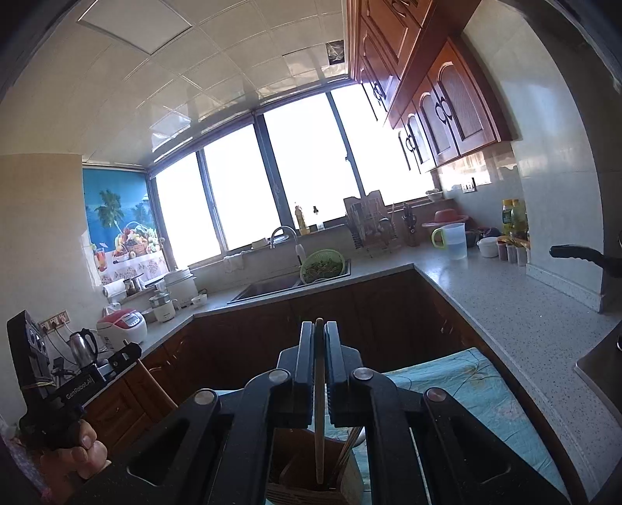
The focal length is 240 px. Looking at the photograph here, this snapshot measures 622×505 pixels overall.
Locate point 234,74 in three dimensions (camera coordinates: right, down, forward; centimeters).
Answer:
(-55.4, -130.9, 117.2)

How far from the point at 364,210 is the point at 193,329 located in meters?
1.392

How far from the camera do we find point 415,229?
1517mm

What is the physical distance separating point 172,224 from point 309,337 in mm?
2550

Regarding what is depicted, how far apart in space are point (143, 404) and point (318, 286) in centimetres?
117.0

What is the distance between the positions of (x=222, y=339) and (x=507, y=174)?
1.909m

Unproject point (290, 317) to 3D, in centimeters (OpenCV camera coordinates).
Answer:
(-14.5, 29.7, 135.6)

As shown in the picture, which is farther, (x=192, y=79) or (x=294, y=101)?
(x=294, y=101)

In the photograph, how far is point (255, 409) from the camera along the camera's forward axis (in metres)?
0.061

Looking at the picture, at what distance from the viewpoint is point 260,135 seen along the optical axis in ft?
6.022

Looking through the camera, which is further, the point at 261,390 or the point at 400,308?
the point at 400,308

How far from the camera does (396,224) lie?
5.039 feet

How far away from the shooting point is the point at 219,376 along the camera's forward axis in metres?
1.525

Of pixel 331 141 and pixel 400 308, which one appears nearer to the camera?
pixel 400 308

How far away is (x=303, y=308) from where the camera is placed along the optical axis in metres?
1.332

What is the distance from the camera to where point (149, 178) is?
1.994m

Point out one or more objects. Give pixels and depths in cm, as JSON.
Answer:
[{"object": "wooden holder", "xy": [295, 466], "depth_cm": 22.2}, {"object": "L-shaped grey counter", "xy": [485, 287], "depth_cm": 65.0}]

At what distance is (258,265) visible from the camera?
189.0 cm
